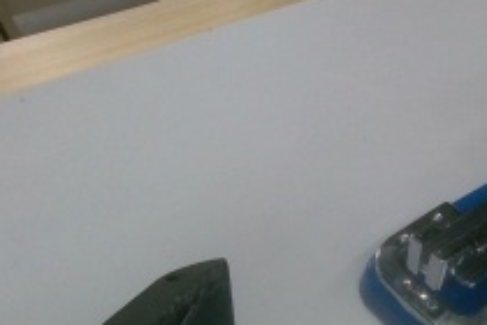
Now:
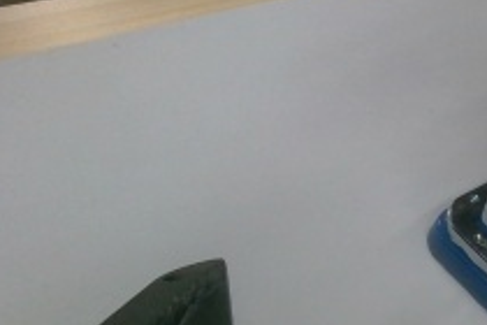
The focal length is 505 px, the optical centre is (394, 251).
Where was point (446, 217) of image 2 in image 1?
[375, 262]
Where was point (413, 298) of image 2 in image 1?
out of view
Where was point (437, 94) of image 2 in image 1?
[373, 119]
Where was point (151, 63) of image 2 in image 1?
[64, 117]
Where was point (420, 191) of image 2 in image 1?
[354, 231]
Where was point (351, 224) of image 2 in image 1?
[277, 277]
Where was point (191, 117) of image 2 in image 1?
[104, 172]
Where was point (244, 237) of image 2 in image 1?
hidden
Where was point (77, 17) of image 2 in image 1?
out of view
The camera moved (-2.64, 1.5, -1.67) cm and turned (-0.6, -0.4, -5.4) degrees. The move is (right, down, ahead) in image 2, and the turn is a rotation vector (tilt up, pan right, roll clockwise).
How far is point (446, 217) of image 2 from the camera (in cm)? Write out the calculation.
Match in image 1: (375, 262)
Lens distortion: small
With the camera's turn undone = (375, 262) rotated by (0.6, 0.4, 5.4) degrees = (378, 255)
Parallax in x = 378 − 446 = -68 px
Pixels from centre = 378 − 394 = -16 px
Depth = (focal length × move right − pixels from centre × move ahead) ÷ parallax = (505 × (-2.64) − (-16) × (-1.67)) ÷ (-68) = (-1333.2 − 26.72) ÷ (-68) = -1359.92 ÷ (-68) = 20.0 cm
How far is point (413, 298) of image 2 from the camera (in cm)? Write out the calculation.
Match in image 1: out of view, so can't triangulate
Depth by eye ≈ 19.1 cm
